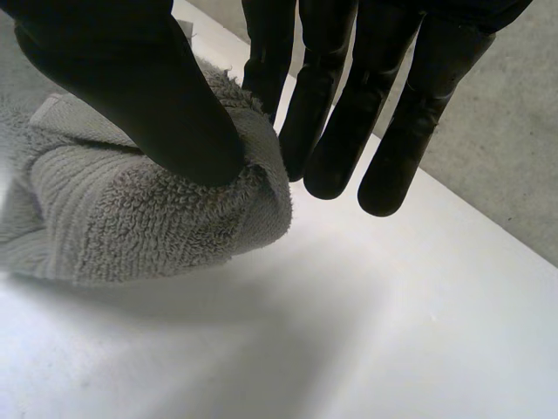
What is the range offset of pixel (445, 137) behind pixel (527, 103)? 8.0 cm
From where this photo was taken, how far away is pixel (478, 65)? 53.6 cm
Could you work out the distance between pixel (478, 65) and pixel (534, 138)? 14.1 cm
